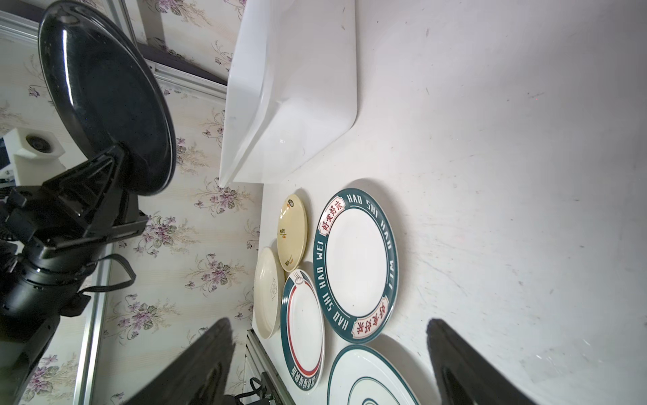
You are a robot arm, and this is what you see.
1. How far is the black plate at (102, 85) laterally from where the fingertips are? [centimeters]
21.9 centimetres to the left
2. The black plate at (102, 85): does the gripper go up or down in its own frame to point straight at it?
up
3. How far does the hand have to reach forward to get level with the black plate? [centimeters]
17.9 centimetres
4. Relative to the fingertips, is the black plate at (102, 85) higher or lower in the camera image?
higher
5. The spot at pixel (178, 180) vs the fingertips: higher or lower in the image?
higher
